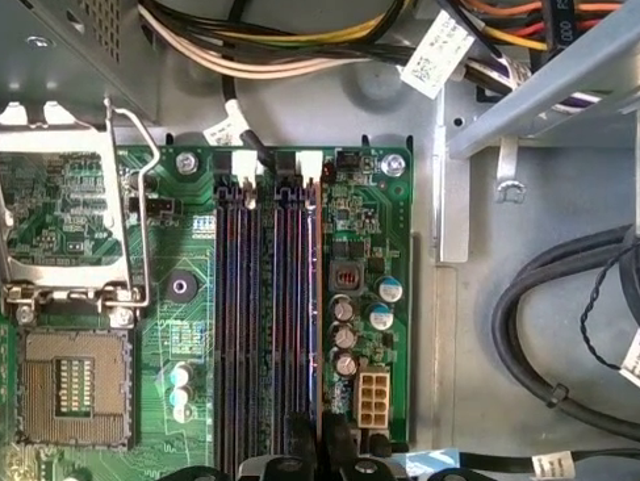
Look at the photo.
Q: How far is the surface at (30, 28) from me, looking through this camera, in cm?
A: The z-distance from the camera to the surface at (30, 28) is 10.8 cm.
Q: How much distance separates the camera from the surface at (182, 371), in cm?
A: Seen from the camera, the surface at (182, 371) lies at a depth of 17.6 cm.
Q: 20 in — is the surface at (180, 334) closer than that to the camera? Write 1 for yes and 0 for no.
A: 1
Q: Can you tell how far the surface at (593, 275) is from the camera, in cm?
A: The range from the camera to the surface at (593, 275) is 19.6 cm.
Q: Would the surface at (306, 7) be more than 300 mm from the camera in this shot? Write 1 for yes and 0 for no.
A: 0
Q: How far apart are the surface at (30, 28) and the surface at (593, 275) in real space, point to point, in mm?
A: The straight-line distance between the surface at (30, 28) and the surface at (593, 275) is 193 mm.
